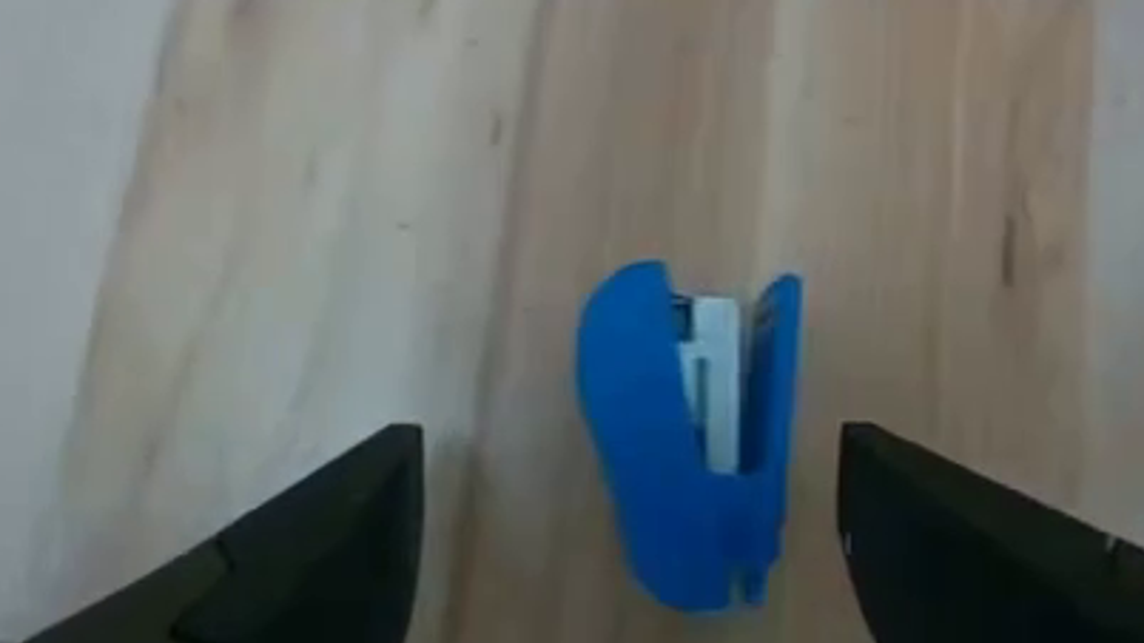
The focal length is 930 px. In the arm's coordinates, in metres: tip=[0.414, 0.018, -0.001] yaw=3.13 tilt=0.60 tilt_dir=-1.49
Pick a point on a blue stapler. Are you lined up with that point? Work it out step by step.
Blue stapler: at (690, 416)
Going straight down, the gripper lands at: (637, 462)
Gap right in the image ≈ 0.006 m
Gap up in the image ≈ 0.004 m
Image right, in the arm's axes = (cos(yaw), sin(yaw)) = (cos(3.13), sin(3.13)) = (-1.000, 0.012)
Image up, in the arm's axes = (-sin(yaw), cos(yaw)) = (-0.012, -1.000)
Move = gap right × image right + gap up × image up = 0.006 × (-1.000, 0.012) + 0.004 × (-0.012, -1.000) = (-0.006, -0.004) m
Goal = tip + move = (0.414, 0.018) + (-0.006, -0.004) = (0.408, 0.014) m
Length of the move = √((-0.006)² + (-0.004)²) = 0.007 m
Lined up (within 0.02 m)? 0.007 < 0.02, so yes
